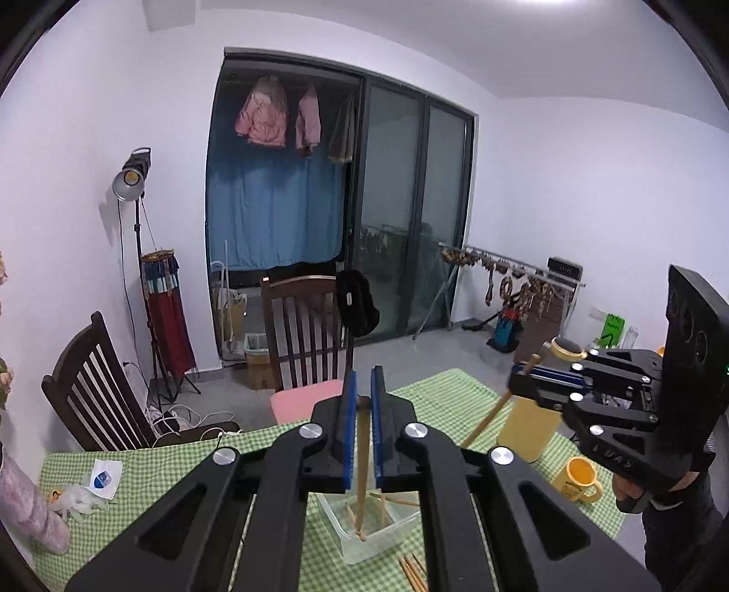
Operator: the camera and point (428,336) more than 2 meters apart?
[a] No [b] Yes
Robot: b
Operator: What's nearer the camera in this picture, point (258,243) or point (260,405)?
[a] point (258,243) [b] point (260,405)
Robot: b
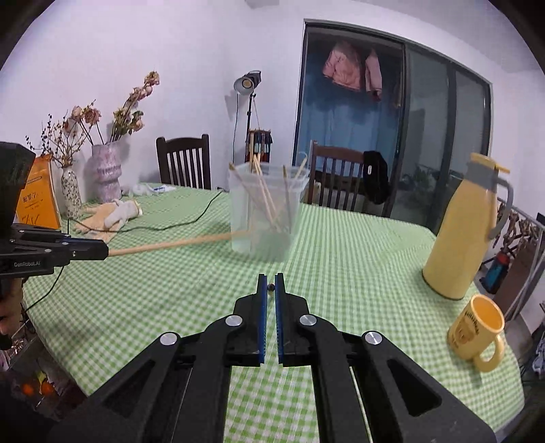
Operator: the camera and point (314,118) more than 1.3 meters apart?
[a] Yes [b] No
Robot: a
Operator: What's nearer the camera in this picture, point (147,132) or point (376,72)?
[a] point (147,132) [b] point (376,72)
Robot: a
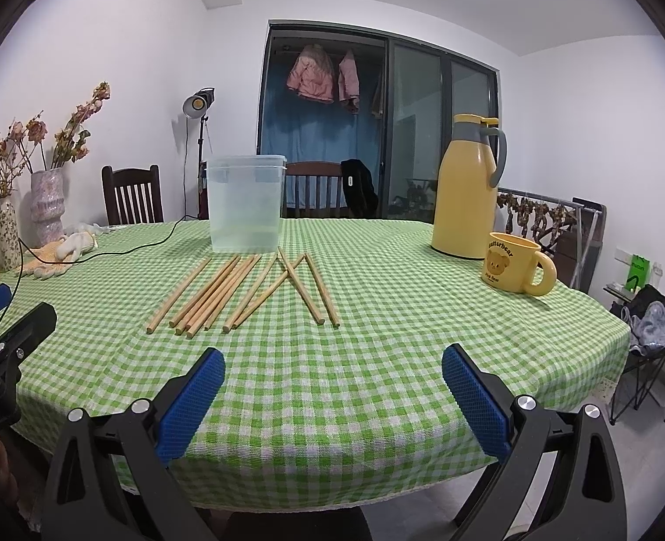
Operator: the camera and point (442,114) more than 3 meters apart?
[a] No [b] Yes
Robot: a
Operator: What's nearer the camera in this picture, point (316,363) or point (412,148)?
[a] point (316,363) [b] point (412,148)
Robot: a
